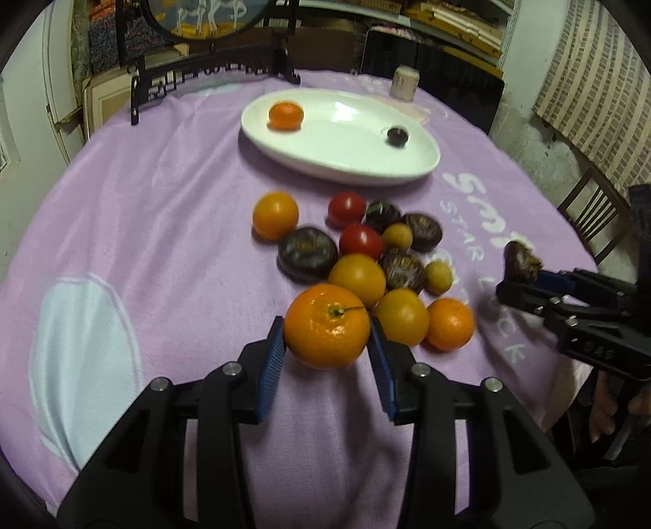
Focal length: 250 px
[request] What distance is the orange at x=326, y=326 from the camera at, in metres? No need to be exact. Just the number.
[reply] 0.10
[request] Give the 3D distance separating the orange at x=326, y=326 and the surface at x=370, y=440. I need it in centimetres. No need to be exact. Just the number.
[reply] 8
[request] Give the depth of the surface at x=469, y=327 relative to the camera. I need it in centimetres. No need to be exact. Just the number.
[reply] 14
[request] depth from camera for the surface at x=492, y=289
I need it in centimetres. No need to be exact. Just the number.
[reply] 19
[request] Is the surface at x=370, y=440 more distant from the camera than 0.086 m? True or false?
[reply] True.
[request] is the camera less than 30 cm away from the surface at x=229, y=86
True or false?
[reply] False.
